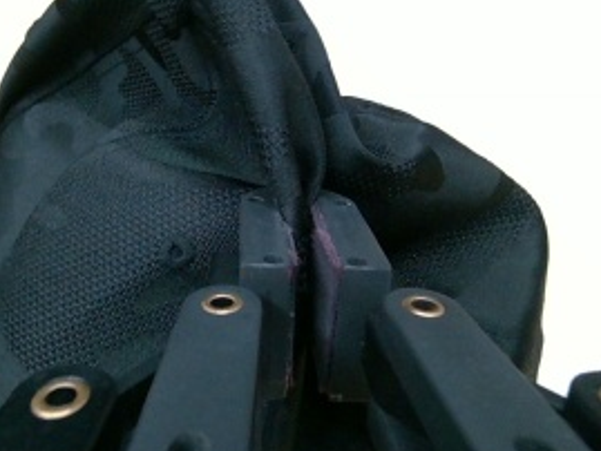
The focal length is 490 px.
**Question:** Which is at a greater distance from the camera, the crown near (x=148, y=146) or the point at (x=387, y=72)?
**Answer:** The point at (x=387, y=72) is further.

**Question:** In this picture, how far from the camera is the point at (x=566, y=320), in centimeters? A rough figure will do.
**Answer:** 17 centimeters, roughly.

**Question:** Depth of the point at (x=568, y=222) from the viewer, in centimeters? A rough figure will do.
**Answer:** 19 centimeters from the camera.

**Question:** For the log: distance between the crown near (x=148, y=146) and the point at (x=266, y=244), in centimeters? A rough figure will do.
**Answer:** I get 5 centimeters.

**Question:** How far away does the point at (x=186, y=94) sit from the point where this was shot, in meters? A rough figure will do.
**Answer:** Approximately 0.12 meters.

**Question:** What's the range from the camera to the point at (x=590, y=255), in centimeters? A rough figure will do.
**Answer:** Maybe 18 centimeters.

